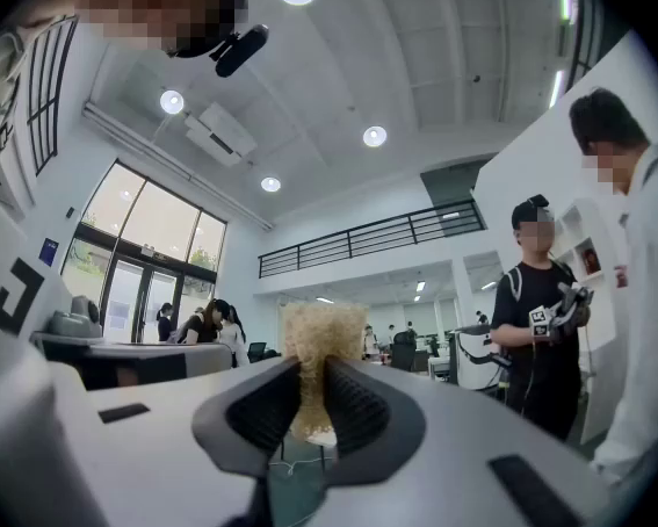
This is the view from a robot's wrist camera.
**The surface at (449,219) is how far from the camera? [m] A rough figure will do.**
3.5 metres

**What's the distance from my viewpoint to the surface at (396,115)? [m] A rough figure will do.**
3.5 metres

**depth from camera for the surface at (258,238)
[m] A rough figure will do.**
5.4 metres

**Work out how far the surface at (219,254) is from the camera's viewpoint. [m] A rough figure will do.**
4.3 metres

